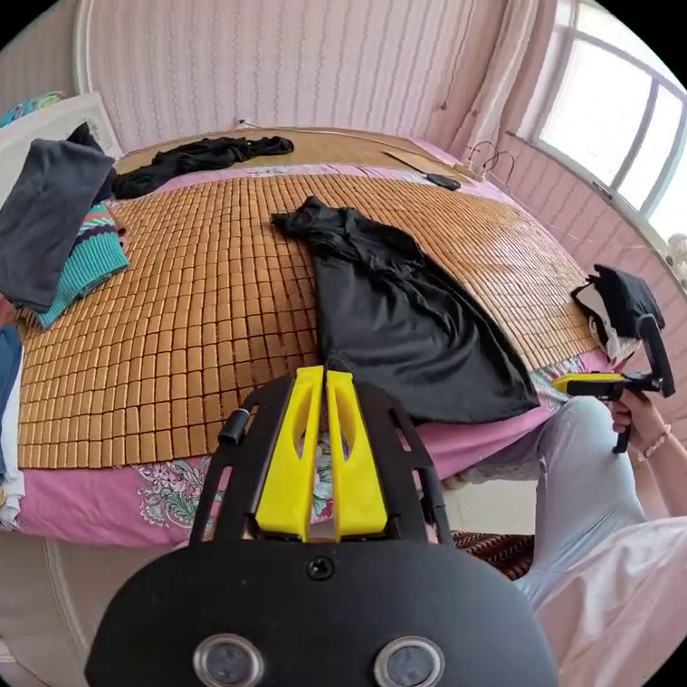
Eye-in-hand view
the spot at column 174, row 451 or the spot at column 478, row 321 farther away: spot at column 478, row 321
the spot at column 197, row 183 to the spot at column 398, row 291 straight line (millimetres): 819
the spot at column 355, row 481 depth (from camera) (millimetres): 68
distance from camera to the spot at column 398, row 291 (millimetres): 518
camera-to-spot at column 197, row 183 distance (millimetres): 732
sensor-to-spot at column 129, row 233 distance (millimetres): 530
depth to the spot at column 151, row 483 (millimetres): 242
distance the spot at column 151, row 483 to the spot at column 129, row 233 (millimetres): 679
